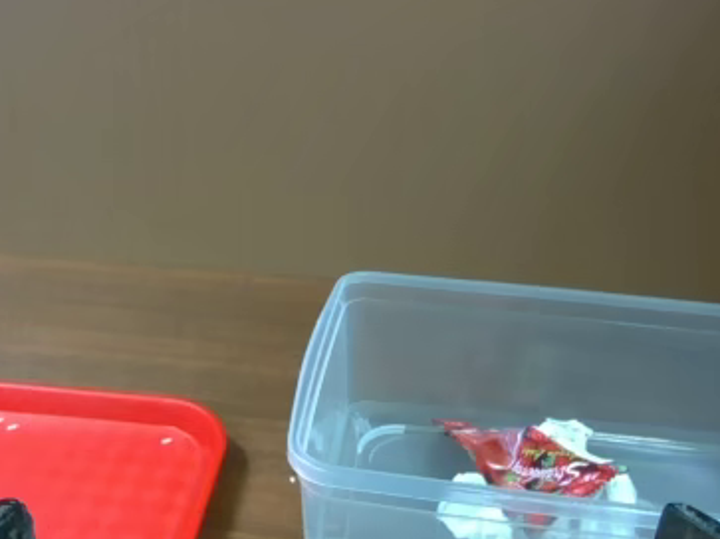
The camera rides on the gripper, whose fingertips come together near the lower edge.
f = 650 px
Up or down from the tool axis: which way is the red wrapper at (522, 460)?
down
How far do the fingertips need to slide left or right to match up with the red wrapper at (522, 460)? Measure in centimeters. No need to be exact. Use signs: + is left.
-9
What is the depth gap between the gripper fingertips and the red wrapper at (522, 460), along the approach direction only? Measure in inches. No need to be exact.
8
